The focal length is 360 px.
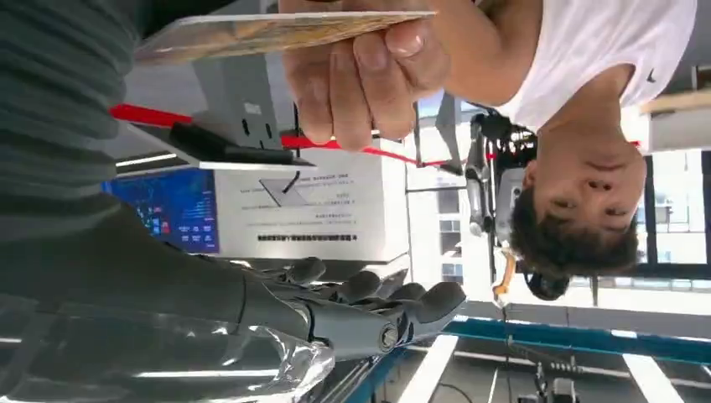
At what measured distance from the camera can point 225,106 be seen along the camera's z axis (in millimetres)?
1001

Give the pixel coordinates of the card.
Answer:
(277,29)

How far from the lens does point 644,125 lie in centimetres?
223.6

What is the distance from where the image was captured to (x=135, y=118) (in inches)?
42.19

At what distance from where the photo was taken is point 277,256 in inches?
205.85
